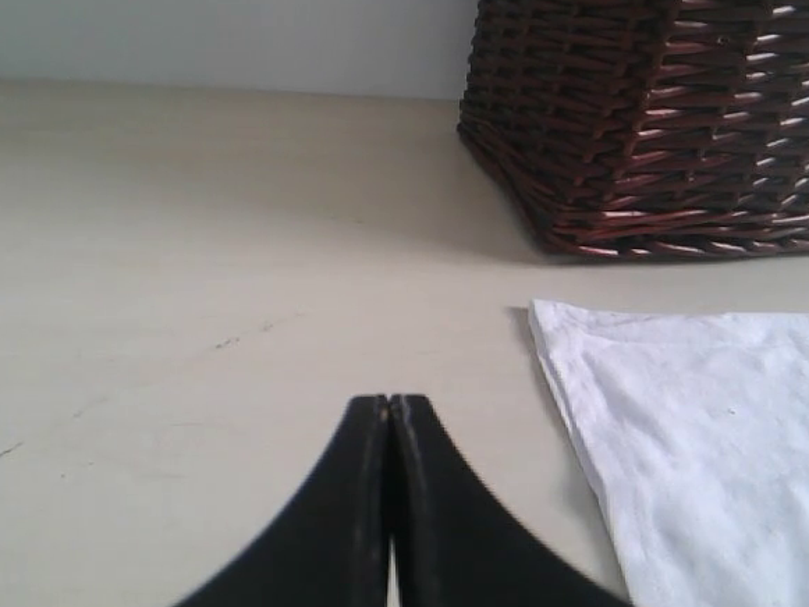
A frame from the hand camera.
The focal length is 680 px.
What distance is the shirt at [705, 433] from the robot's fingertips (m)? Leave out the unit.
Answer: 0.28
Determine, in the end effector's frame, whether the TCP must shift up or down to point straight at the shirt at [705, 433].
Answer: down
